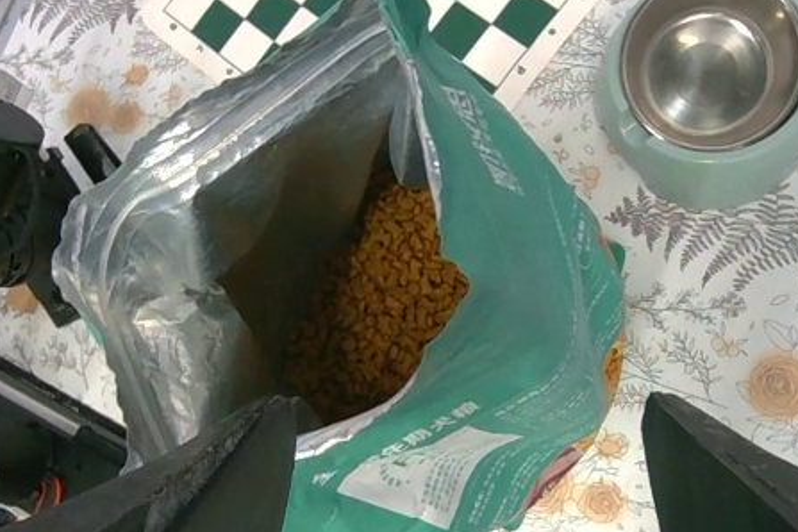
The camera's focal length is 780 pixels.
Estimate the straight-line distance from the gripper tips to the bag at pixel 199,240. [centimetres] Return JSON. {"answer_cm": 13.4}
